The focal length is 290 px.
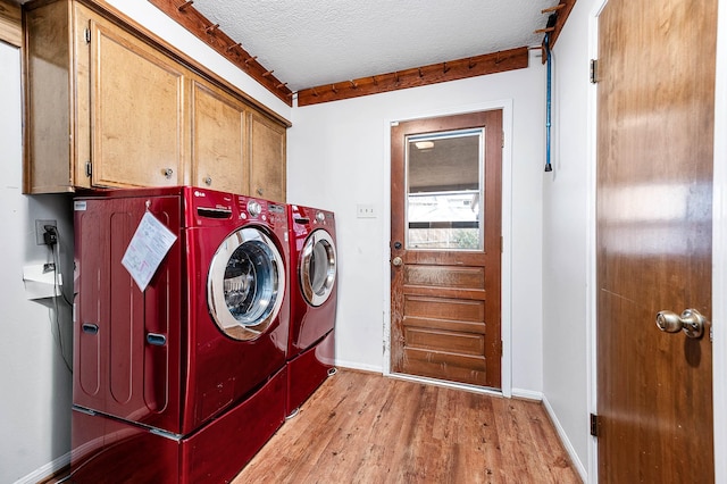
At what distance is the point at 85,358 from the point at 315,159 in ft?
6.29

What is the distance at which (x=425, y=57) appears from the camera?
6.81ft

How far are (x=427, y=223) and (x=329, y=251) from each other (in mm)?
779

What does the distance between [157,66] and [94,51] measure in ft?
1.01

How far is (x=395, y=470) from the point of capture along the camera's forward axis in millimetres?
1376

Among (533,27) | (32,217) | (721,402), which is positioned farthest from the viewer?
(533,27)

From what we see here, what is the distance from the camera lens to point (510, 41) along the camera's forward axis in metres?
1.90

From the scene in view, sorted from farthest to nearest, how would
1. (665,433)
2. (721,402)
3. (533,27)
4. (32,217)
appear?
(533,27) → (32,217) → (665,433) → (721,402)

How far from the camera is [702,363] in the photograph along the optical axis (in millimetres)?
690

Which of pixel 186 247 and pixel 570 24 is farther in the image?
pixel 570 24

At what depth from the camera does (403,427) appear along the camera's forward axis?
1.69 metres

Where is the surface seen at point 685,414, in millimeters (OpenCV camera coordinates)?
(808, 432, 735)

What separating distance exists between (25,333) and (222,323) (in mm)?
888

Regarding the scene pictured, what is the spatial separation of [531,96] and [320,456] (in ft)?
8.20

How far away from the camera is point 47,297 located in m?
1.33

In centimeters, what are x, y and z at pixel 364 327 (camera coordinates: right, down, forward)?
(0, 70, 239)

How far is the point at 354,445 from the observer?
1540 mm

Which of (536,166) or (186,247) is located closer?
(186,247)

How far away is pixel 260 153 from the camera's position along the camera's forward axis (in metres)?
2.26

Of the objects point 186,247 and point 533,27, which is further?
point 533,27

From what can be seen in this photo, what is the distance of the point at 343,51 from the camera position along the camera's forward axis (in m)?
2.01

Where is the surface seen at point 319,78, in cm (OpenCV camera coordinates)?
(-35, -132, 237)

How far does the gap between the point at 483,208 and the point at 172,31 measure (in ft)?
7.04
